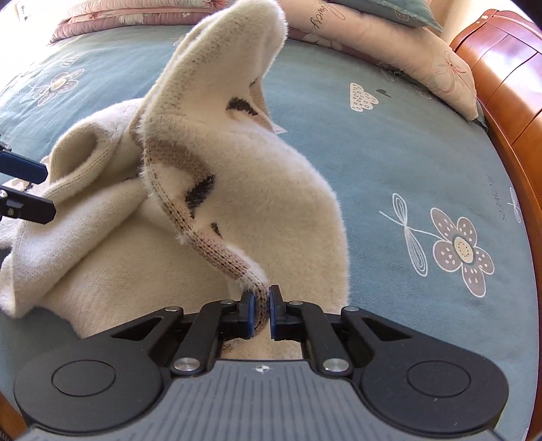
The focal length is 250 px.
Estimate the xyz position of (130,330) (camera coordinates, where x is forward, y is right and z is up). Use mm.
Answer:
(73, -46, -33)

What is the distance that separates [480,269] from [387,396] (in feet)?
1.280

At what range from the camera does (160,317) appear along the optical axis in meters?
0.082

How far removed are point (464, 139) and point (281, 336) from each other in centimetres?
69.8

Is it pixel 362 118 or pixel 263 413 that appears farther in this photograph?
pixel 362 118

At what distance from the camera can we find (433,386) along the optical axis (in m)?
0.042

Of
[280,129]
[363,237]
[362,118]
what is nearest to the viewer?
[363,237]

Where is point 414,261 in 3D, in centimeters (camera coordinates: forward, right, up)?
(27.4, 18.6, -3.3)

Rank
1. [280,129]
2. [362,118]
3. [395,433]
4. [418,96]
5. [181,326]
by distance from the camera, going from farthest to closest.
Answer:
[418,96], [362,118], [280,129], [181,326], [395,433]

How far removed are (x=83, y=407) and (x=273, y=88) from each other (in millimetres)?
491

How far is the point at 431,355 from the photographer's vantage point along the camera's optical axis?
5.4 centimetres

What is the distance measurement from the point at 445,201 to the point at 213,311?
0.409 metres

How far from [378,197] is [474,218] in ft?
0.717

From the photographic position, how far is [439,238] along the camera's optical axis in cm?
29.8

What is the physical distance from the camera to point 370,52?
1.770 ft

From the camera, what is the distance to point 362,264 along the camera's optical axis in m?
0.264

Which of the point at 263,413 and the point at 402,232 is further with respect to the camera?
the point at 402,232

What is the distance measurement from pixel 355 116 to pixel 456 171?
235 mm

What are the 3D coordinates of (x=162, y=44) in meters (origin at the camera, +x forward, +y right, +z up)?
(0.505, -0.286, 0.523)

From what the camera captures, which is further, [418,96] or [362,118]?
[418,96]

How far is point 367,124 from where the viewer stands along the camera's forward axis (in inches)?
15.62

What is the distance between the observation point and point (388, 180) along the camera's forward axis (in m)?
0.334

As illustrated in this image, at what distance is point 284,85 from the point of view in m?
0.425
